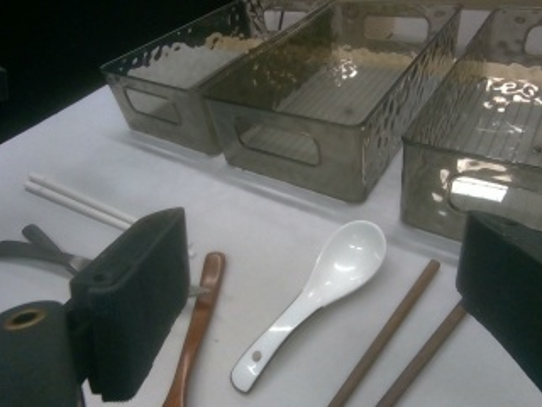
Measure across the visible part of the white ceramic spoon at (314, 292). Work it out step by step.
True span ≈ 13.8 cm
Opposite edges: (230, 377), (379, 228)
Apparent span = √((379 − 230)² + (377 − 228)²) = 211 px
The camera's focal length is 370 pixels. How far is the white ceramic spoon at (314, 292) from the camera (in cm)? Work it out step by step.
Distance = focal length × true span / apparent span = 370 × 13.8 / 211 = 24.2 cm
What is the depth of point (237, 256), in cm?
28.5
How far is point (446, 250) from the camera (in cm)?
26.1
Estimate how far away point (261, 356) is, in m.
0.221
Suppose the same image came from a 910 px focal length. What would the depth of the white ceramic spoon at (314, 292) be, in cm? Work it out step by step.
Distance = focal length × true span / apparent span = 910 × 13.8 / 211 = 59.5 cm
